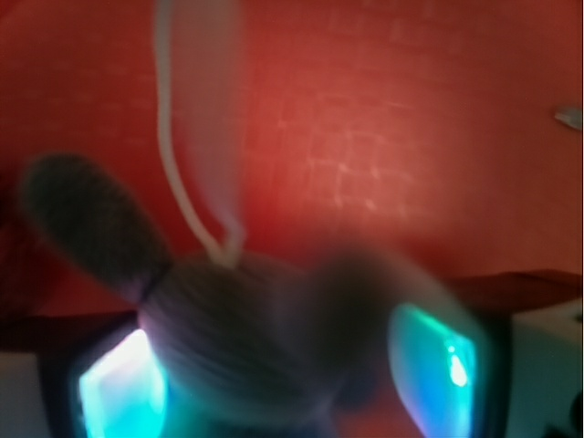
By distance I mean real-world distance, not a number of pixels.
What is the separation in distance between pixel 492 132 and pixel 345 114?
0.041 metres

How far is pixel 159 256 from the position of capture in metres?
0.070

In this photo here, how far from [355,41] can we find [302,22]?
0.014 m

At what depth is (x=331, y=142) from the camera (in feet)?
0.250

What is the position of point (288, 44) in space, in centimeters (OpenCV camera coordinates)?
(0.3, -4.5, 7.4)

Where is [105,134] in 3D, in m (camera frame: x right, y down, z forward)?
(-0.043, -0.022, 0.074)

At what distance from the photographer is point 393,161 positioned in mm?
77

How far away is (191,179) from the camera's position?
0.248 feet

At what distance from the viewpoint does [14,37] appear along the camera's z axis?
0.071 metres

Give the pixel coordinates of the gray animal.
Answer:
(228, 328)

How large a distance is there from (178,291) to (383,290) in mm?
49

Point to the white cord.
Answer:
(186, 200)

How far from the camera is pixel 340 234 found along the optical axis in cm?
7.3

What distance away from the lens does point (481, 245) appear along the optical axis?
7.9 centimetres

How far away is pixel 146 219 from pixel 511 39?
109 millimetres

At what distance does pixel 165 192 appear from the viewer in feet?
0.246
